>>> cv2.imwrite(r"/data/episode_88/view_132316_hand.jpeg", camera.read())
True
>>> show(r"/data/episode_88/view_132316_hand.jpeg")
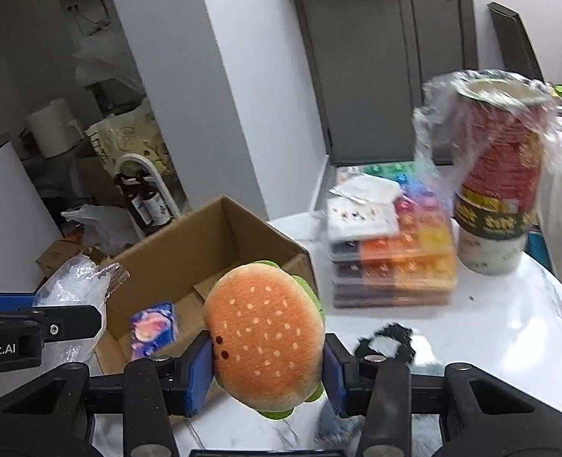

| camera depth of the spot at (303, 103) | 167.0 centimetres |
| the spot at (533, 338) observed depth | 32.8 centimetres |
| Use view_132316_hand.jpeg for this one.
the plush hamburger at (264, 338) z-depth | 13.0 centimetres |
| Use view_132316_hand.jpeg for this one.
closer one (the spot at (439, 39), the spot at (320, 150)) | The spot at (439, 39) |
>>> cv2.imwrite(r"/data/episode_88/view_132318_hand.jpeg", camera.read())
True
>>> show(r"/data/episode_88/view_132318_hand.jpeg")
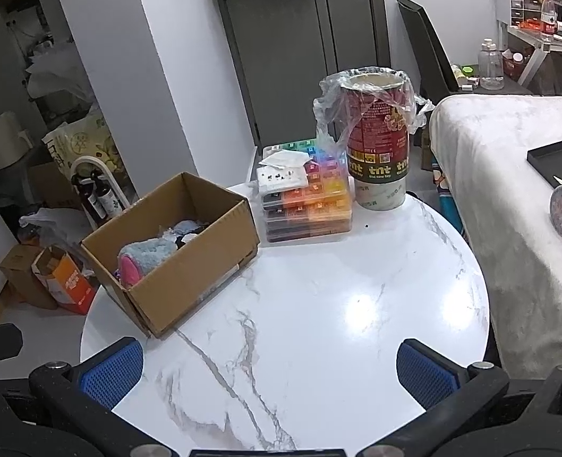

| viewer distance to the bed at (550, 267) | 76.0 centimetres |
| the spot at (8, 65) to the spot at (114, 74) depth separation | 65.9 centimetres |
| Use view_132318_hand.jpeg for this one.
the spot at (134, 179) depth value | 130.6 centimetres |
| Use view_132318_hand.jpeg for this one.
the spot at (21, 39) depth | 229.7 centimetres |
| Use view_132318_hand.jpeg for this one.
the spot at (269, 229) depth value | 59.2 centimetres |
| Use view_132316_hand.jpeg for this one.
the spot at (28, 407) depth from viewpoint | 6.9 centimetres |
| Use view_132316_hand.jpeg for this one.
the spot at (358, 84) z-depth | 180.4 centimetres |
